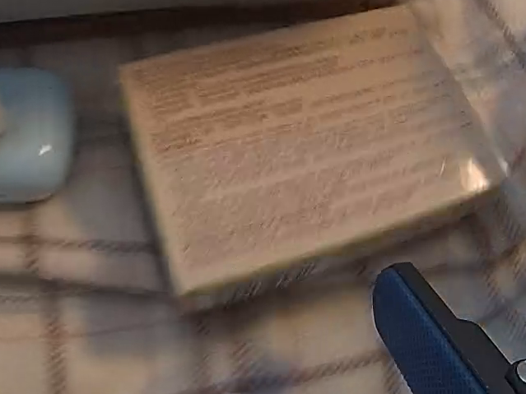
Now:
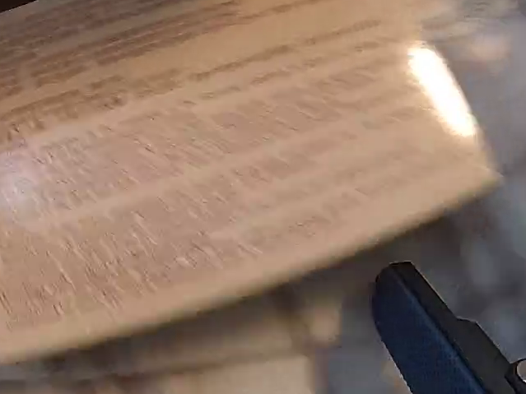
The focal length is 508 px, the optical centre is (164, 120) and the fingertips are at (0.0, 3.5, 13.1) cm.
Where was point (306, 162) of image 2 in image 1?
[387, 161]
